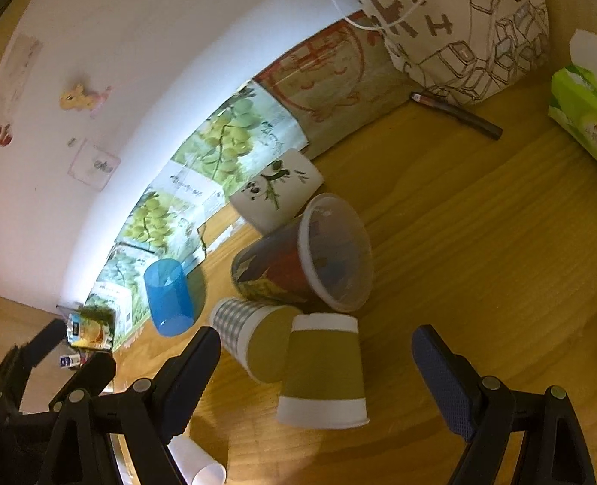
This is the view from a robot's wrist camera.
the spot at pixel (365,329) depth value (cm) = 21.2
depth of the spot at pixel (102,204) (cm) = 34.0
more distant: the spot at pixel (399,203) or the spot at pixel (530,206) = spot at pixel (399,203)
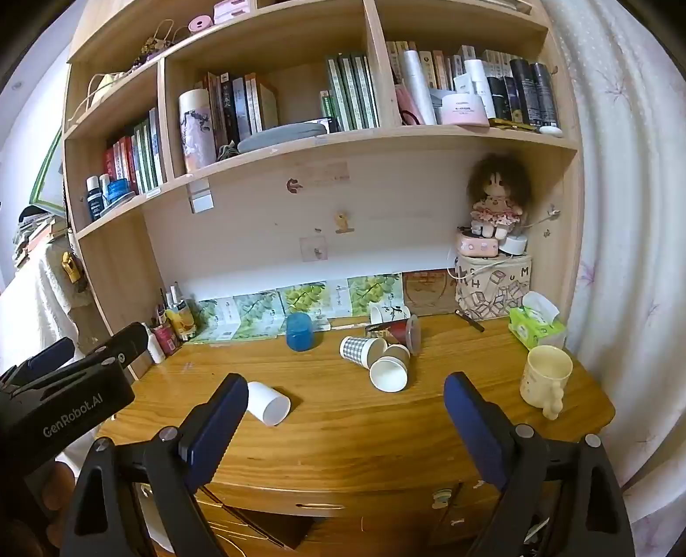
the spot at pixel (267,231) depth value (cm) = 73.0
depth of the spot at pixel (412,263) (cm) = 74.6
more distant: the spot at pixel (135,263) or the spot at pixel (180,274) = spot at pixel (180,274)
